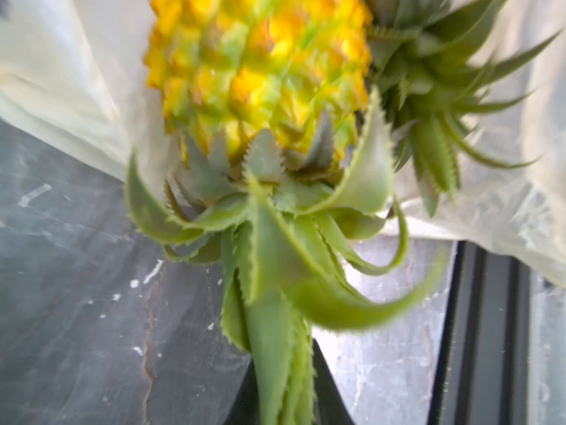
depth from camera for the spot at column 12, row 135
5.3 in.
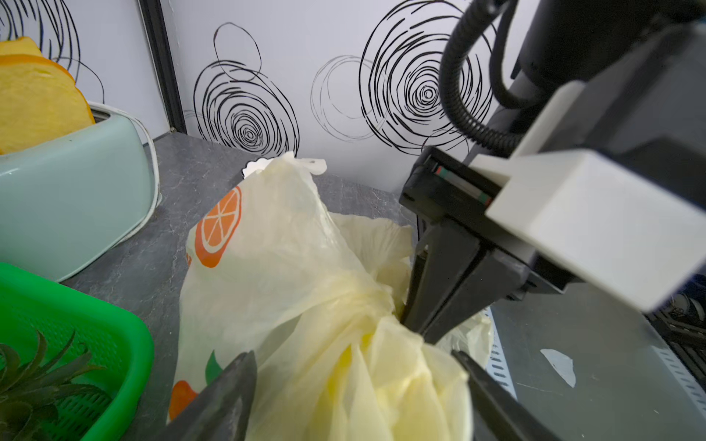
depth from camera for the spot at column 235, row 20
22.6 in.
